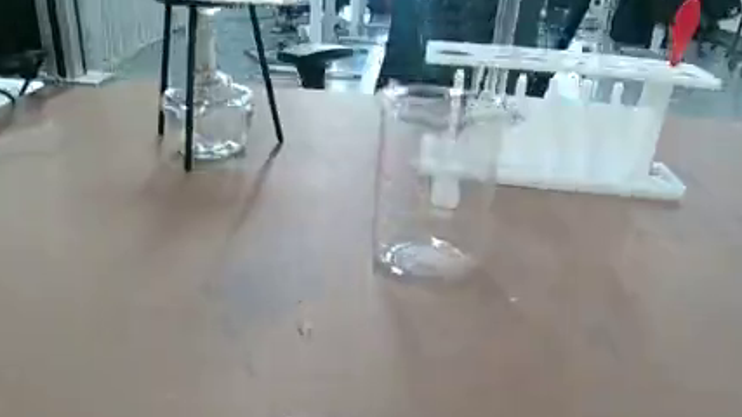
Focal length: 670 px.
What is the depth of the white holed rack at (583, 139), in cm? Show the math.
True size ≈ 10.8 cm
Opposite edges: (562, 190), (575, 52)
Apparent size = √((575 − 562)² + (190 − 52)²) = 139 px
Depth = focal length × true size / apparent size = 670 × 10.8 / 139 = 52.1 cm
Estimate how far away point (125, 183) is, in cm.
51.3
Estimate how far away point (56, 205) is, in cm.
46.8
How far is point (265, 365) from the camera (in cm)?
31.6
